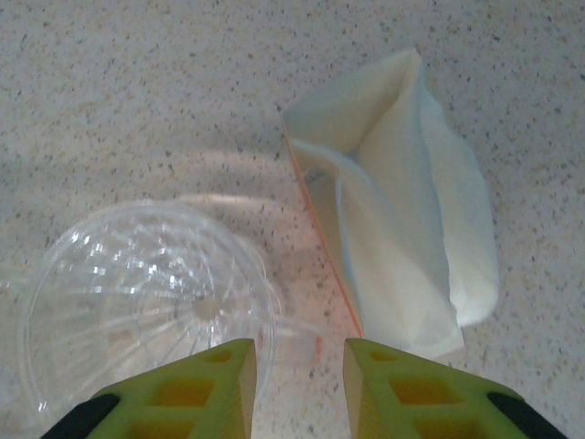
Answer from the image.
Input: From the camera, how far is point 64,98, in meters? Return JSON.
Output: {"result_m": 0.247}
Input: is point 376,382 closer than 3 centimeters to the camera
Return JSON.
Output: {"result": false}
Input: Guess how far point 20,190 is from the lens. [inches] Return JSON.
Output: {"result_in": 9.5}
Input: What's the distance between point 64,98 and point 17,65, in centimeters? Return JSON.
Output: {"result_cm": 4.4}
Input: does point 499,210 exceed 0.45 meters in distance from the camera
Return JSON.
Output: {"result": false}
